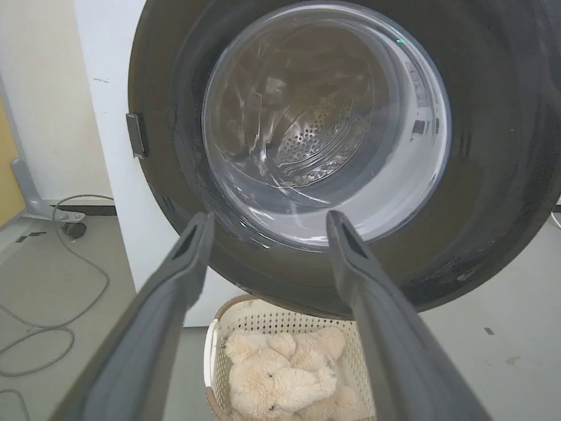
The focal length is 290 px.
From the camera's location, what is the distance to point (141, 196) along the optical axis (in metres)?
0.470

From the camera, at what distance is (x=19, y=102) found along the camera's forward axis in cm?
85.8

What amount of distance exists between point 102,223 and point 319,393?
973mm

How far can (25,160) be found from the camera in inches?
37.03

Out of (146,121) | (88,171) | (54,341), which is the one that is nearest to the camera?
(146,121)

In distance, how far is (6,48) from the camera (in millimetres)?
777

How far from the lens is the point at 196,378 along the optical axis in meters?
0.585

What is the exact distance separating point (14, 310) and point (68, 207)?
0.460m

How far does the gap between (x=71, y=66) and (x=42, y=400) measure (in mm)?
877

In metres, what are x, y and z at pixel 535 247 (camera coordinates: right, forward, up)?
(0.945, 1.037, -0.138)

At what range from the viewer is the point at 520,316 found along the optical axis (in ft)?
2.504

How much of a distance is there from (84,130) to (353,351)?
3.390ft

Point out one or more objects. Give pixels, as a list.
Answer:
- door (489, 147)

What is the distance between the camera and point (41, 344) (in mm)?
625

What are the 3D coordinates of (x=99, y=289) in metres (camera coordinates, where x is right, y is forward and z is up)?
(-0.499, 0.777, -0.219)

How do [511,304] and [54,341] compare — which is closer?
[54,341]

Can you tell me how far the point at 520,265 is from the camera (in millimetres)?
947

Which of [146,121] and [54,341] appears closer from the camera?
[146,121]
